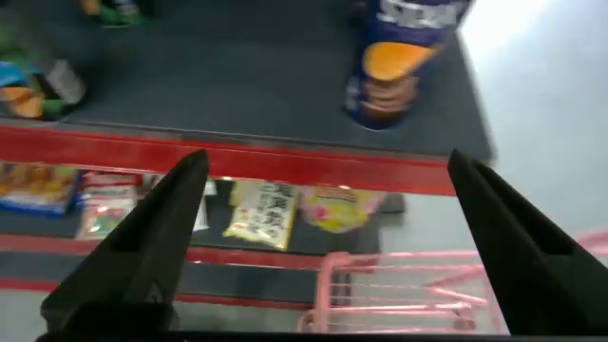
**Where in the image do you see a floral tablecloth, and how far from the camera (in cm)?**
There isn't a floral tablecloth in this view.

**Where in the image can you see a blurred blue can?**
(399, 66)

